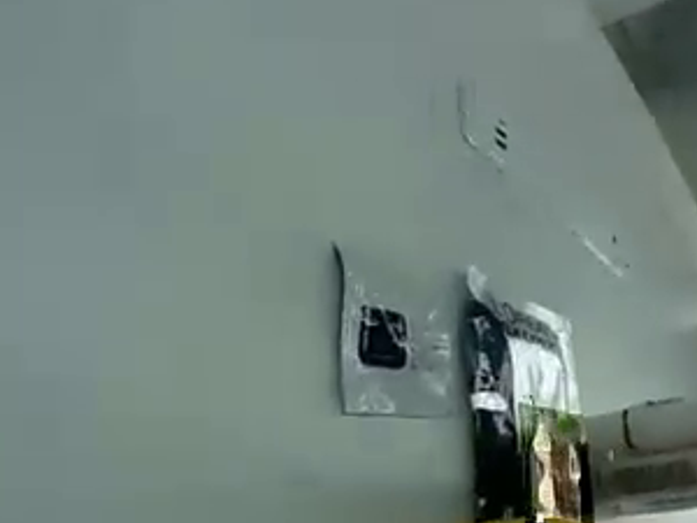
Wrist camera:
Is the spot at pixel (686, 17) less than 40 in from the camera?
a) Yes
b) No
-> b
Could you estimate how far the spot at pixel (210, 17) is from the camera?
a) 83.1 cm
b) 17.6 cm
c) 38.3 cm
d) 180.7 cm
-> b
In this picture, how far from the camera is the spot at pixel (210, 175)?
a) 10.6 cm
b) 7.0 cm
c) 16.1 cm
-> c
